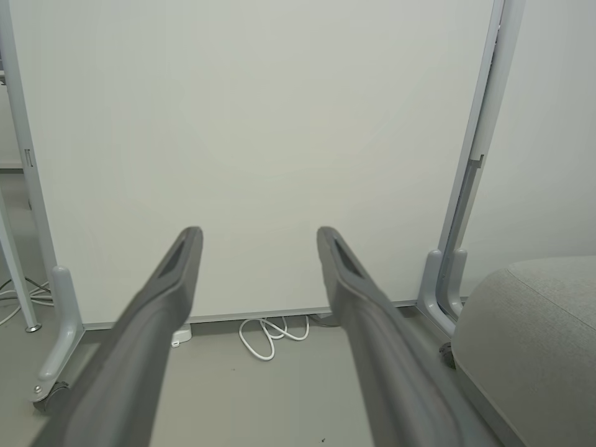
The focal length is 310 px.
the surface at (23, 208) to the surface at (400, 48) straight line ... 2151 mm
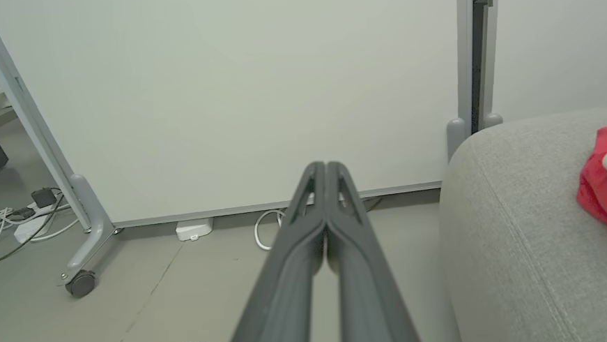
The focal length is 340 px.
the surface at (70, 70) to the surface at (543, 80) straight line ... 1015 mm
